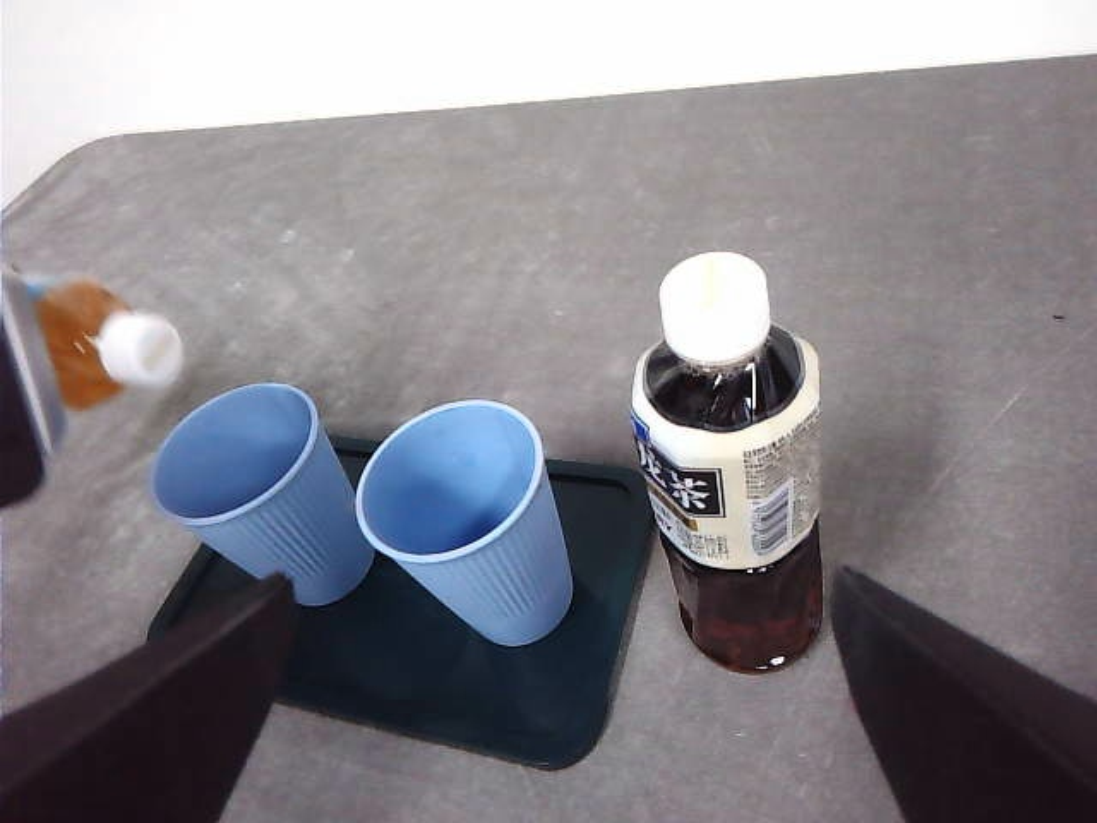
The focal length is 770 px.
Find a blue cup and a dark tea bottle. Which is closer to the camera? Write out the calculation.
Blue cup: at (249, 475), depth ≈ 41.3 cm
Dark tea bottle: at (725, 393), depth ≈ 23.0 cm
Comparison: 23.0 < 41.3
Closer to the camera: dark tea bottle
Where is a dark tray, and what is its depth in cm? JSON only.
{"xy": [383, 659], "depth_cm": 39.5}
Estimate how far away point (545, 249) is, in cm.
59.2
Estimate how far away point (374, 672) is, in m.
0.392
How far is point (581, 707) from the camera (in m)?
0.357
